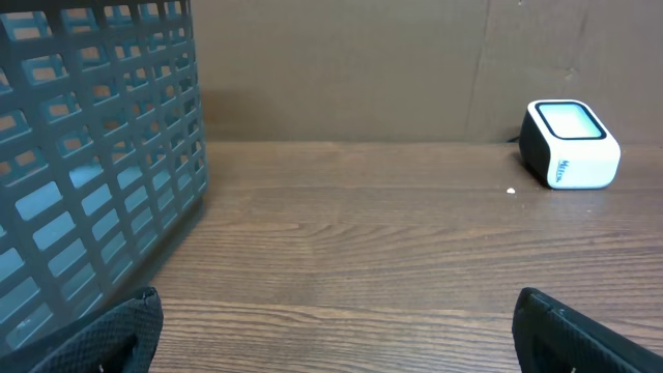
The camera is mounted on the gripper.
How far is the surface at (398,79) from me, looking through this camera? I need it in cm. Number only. 56.0
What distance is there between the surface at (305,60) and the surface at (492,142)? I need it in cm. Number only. 35.6
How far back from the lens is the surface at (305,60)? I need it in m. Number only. 0.559
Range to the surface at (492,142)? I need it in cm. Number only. 59.4
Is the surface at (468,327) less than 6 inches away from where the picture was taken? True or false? false
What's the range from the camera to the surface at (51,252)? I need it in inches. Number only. 8.1
